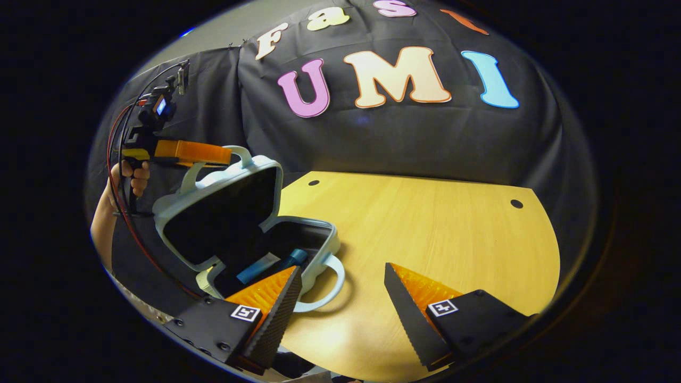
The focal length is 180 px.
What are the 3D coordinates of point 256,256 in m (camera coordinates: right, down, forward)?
(-0.238, 0.192, 0.411)

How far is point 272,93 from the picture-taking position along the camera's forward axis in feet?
2.335

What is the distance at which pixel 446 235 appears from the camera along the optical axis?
1.248 ft

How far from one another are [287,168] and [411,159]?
0.708m

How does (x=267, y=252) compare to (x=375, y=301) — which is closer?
(x=375, y=301)

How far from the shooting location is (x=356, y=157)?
76.0 cm

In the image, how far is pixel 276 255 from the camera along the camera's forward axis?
429 millimetres

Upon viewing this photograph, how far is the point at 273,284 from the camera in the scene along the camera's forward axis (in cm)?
10.2

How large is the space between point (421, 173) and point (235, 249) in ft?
2.414

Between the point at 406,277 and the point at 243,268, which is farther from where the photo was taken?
the point at 243,268

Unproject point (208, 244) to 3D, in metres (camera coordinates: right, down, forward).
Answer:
(-0.292, 0.123, 0.277)

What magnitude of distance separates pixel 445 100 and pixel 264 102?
897 millimetres

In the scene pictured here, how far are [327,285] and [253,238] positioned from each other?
9.70 inches

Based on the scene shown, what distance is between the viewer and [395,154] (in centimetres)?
67.2

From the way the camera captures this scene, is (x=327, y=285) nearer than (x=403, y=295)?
No

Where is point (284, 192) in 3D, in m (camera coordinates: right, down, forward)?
(-0.270, -0.019, 0.790)

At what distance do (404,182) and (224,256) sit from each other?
684mm

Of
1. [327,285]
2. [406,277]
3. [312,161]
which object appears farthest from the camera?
[312,161]

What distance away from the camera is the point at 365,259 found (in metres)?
0.380

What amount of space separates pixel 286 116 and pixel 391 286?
2.996ft

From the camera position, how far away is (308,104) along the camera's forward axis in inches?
26.81

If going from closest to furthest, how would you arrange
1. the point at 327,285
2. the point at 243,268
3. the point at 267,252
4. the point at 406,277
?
the point at 406,277
the point at 327,285
the point at 243,268
the point at 267,252

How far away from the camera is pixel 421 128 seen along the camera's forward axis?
557 mm
